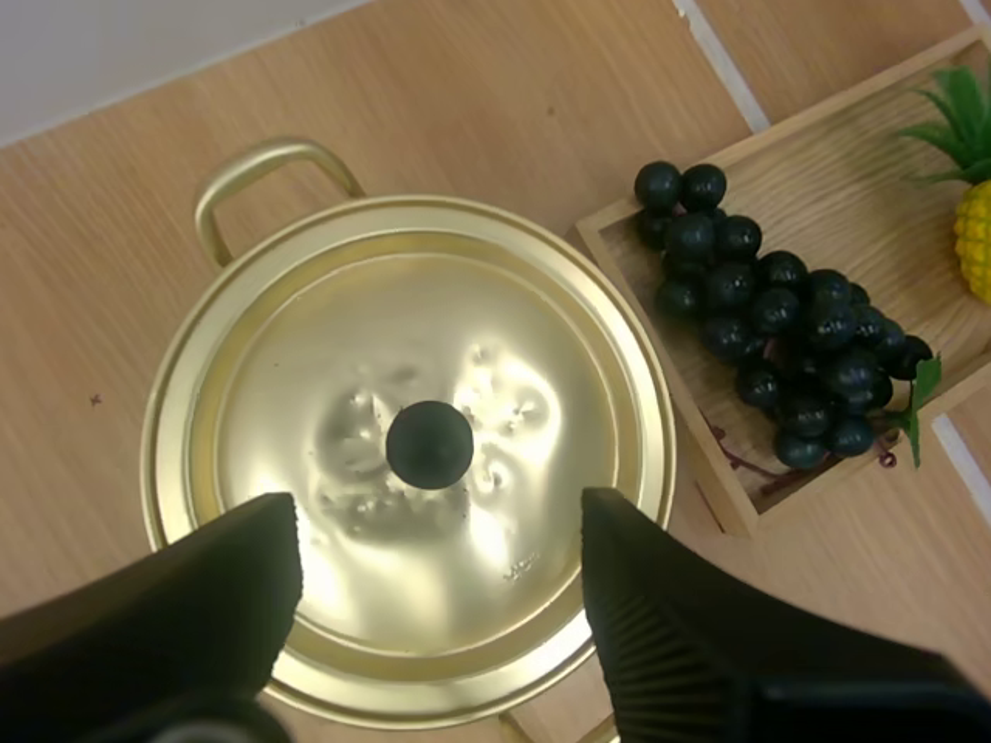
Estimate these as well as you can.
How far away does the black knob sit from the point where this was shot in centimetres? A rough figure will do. 17 cm
